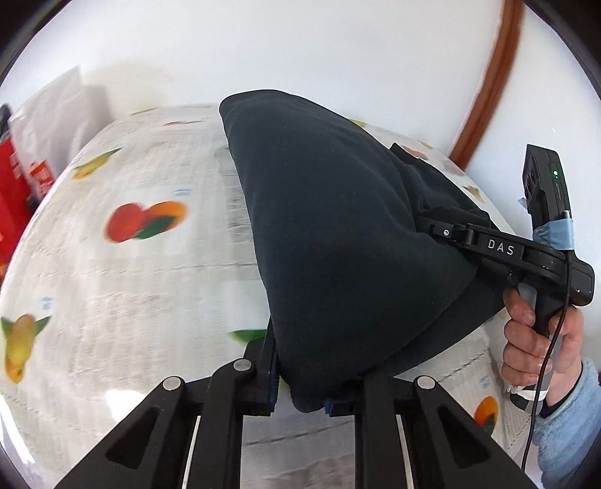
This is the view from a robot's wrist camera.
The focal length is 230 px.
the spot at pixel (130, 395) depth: 0.092 m
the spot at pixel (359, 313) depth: 0.085 m
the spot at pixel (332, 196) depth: 0.108 m
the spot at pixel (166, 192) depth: 0.201 m
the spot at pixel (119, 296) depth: 0.128 m
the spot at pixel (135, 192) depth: 0.192 m
